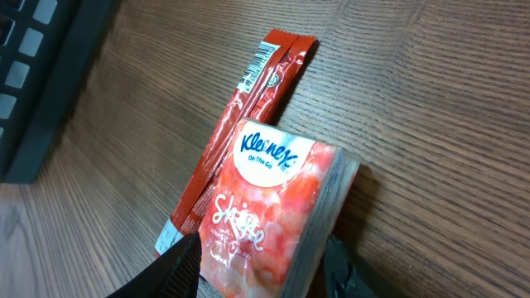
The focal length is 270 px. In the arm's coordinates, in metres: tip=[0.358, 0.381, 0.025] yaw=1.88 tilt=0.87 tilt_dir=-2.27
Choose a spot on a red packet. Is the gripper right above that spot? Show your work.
Red packet: at (277, 62)
Going straight down, the gripper lands at: (269, 245)
Error right in the picture ≈ -0.009 m (measured parallel to the ground, though from here the point appears right of the landing spot)
Error up in the picture ≈ 0.093 m
Picture right, in the arm's axes = (cos(yaw), sin(yaw)) = (cos(1.88), sin(1.88)) = (-0.304, 0.953)
Picture up, in the arm's axes = (-sin(yaw), cos(yaw)) = (-0.953, -0.304)
Move = error right × picture right + error up × picture up = -0.009 × (-0.304, 0.953) + 0.093 × (-0.953, -0.304) = (-0.086, -0.037) m
Goal = tip + move = (0.358, 0.381) + (-0.086, -0.037) = (0.272, 0.344) m
Distance to move = √((-0.086)² + (-0.037)²) = 0.094 m
Lined up (within 0.02 m)? 0.094 ≥ 0.02, so no
